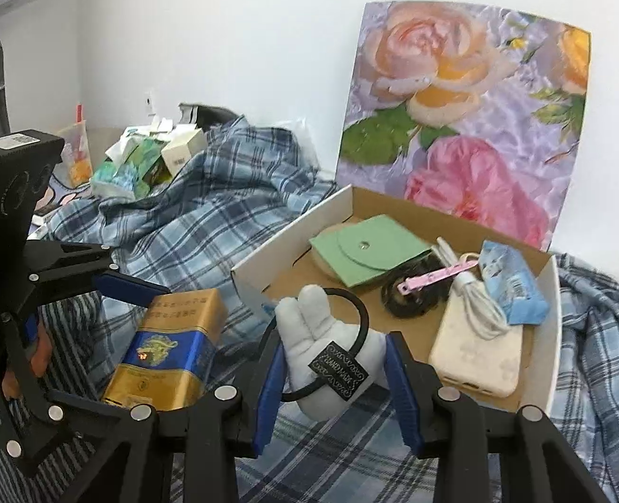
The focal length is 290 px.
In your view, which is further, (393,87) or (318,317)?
(393,87)

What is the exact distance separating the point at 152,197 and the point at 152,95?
706 millimetres

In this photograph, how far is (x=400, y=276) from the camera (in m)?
0.222

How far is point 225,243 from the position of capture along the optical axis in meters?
0.321

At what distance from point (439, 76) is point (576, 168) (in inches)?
8.16

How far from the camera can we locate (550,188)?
0.725 feet

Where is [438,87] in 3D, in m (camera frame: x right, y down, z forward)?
(0.145, -0.193, 0.276)

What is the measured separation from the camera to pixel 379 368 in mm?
105

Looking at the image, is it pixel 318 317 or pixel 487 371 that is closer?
pixel 318 317

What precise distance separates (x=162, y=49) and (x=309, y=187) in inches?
30.06

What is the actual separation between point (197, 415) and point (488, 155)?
0.333 meters

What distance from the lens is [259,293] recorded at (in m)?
0.204

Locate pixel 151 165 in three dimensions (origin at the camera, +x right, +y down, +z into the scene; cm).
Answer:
(-26.5, -14.5, 42.1)

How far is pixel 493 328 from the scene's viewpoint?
0.609ft

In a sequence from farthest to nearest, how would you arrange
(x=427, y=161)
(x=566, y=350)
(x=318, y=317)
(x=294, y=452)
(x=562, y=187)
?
(x=427, y=161), (x=562, y=187), (x=566, y=350), (x=294, y=452), (x=318, y=317)

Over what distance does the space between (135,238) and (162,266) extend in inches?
2.83

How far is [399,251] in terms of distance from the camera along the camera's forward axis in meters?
0.252

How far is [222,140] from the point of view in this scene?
400 mm

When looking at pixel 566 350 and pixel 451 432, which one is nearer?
pixel 451 432

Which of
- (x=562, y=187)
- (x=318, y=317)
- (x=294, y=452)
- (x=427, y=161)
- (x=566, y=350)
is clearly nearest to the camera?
(x=318, y=317)

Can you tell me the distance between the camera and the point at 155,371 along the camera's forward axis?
4.82 inches

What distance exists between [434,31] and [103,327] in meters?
0.481

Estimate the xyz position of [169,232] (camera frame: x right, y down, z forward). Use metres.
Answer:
(-0.170, -0.024, 0.324)
